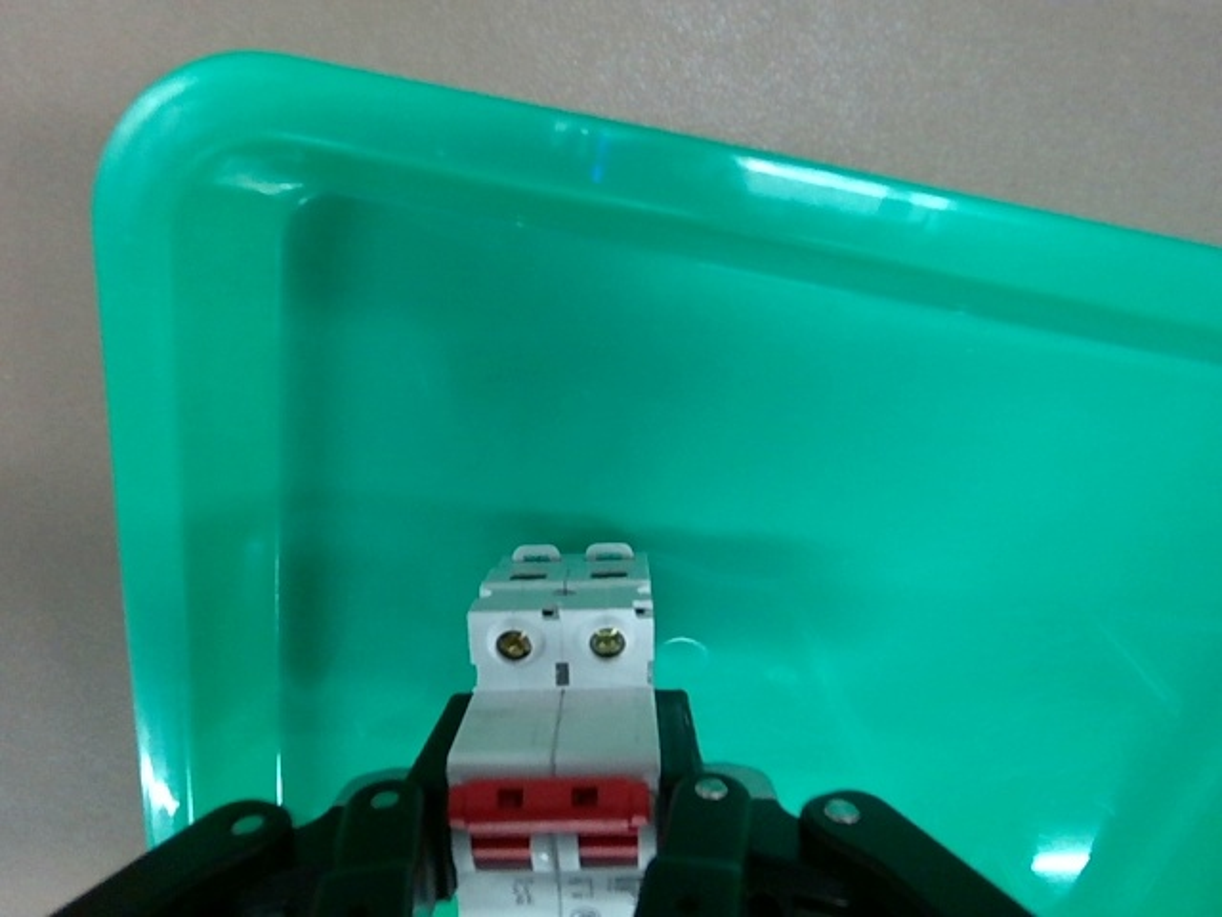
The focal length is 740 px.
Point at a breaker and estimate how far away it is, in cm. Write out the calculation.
Position in the image: (554, 763)
Opposite edges: (459, 729), (657, 729)
Apparent span = 657 - 459 = 198 px
Physical span ≈ 3.7 cm
Distance from the camera = focal length · physical span / apparent span = 740 · 3.7 / 198 = 13.8 cm
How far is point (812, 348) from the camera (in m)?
0.170
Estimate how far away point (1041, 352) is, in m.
0.169
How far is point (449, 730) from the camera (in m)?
0.141
